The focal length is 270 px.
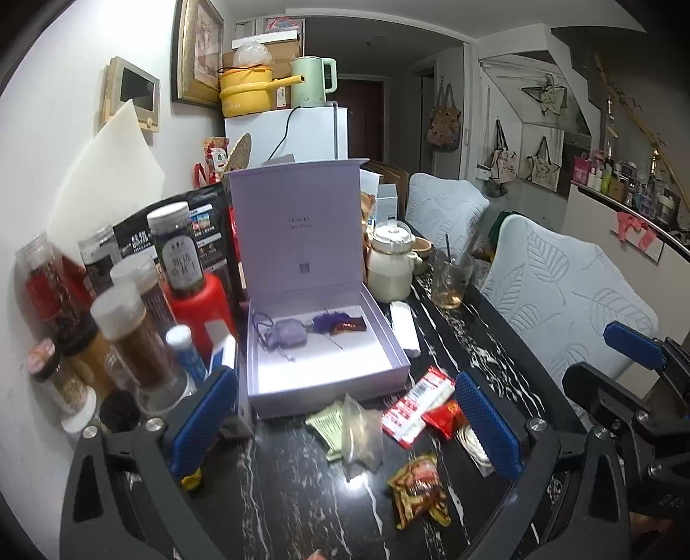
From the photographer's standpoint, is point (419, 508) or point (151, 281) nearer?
point (419, 508)

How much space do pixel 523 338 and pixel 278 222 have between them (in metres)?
0.56

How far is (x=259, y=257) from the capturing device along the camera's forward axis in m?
0.45

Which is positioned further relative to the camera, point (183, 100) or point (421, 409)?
point (183, 100)

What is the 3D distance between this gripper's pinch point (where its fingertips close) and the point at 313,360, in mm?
305

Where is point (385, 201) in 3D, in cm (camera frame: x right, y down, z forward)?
(15.0, -32.3, 90.3)

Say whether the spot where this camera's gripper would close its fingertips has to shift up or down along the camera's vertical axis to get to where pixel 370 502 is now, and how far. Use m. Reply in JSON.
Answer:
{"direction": "down", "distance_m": 0.209}

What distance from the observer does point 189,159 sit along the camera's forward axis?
705mm

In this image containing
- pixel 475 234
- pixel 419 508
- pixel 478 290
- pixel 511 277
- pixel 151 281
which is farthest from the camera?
pixel 475 234

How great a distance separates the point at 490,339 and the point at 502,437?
0.46 meters

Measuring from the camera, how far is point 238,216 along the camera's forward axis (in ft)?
1.34

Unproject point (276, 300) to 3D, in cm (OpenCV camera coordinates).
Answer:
(-12.7, 1.6, 48.9)

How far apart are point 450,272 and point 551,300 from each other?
0.790ft

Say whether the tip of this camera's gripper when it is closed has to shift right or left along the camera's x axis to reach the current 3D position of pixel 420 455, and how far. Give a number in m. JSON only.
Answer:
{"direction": "right", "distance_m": 0.098}

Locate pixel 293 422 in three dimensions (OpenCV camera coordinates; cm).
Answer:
(-6.9, 18.1, 32.8)

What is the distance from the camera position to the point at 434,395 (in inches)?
13.78

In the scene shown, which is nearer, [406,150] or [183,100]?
[183,100]

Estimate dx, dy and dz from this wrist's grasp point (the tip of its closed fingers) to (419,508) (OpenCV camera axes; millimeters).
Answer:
(76, 181, 58)

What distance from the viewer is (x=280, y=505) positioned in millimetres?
226

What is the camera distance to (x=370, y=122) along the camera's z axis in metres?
3.31

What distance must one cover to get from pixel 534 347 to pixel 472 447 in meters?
0.31

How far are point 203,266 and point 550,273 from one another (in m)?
0.68

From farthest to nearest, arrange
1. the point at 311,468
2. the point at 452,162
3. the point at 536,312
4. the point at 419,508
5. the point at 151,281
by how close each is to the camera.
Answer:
1. the point at 452,162
2. the point at 536,312
3. the point at 311,468
4. the point at 151,281
5. the point at 419,508

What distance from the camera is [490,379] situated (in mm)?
374

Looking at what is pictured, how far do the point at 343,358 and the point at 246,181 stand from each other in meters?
0.33

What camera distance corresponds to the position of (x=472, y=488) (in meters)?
0.23

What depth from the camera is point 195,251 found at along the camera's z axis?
30.2 centimetres
